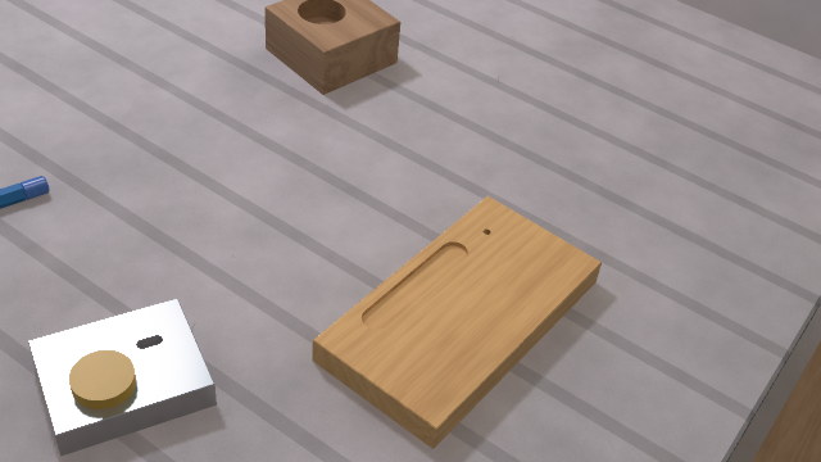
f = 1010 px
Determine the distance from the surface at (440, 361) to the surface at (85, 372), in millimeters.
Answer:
169
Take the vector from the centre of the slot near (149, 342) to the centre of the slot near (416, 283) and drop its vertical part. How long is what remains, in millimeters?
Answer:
140
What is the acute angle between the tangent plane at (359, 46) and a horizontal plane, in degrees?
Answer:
89
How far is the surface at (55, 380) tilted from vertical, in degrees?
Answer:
90
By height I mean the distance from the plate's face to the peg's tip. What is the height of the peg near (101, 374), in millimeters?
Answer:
7
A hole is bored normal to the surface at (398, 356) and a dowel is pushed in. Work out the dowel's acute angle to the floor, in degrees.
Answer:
90
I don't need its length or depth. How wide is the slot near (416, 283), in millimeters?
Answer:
15
